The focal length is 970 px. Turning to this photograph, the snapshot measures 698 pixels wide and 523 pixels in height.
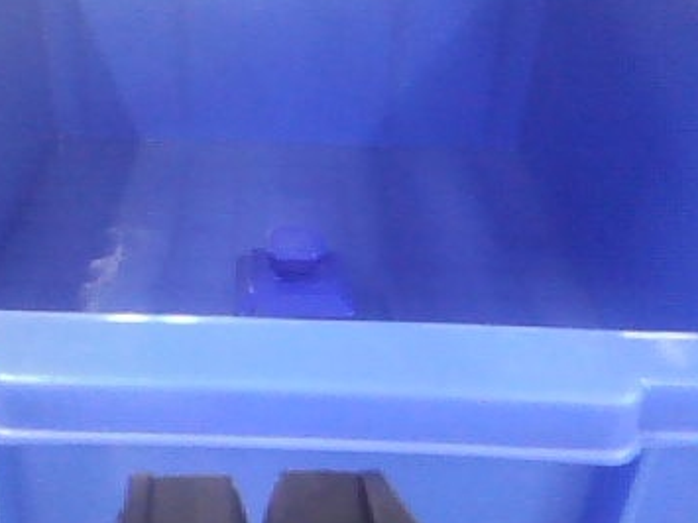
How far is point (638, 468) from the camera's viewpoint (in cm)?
19.6

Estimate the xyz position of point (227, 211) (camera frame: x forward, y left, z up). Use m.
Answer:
(0.560, 0.070, 0.029)

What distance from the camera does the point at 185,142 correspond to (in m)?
0.627

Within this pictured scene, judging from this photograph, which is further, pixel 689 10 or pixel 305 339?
pixel 689 10

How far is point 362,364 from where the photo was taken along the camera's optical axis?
182 mm

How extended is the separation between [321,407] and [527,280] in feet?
1.153

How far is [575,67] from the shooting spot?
1.790 feet

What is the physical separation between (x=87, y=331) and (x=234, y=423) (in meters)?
0.034

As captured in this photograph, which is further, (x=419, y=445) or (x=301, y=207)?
(x=301, y=207)

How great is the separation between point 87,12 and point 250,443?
470mm

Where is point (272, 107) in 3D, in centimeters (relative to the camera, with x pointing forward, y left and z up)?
(62.5, 4.9, 9.9)

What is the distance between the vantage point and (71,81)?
1.980 ft

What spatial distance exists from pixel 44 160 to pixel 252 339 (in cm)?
44.4

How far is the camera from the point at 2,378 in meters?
0.172

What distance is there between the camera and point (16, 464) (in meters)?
0.190

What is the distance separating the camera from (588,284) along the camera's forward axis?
49.9cm

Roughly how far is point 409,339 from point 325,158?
1.439 feet

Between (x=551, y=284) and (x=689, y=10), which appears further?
(x=551, y=284)

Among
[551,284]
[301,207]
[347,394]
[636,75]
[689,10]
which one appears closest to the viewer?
[347,394]

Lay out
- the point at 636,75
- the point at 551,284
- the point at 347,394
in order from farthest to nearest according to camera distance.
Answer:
the point at 551,284 → the point at 636,75 → the point at 347,394

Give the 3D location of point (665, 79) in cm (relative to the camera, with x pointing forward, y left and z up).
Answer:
(43.1, -13.3, 7.7)

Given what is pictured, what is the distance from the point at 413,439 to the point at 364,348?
0.019 meters

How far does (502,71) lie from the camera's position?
61.7cm
